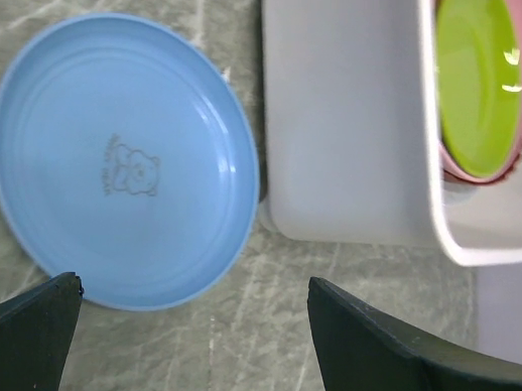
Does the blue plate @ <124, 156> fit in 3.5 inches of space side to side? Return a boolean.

False

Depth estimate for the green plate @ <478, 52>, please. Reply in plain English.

I'd say 12.7 inches.

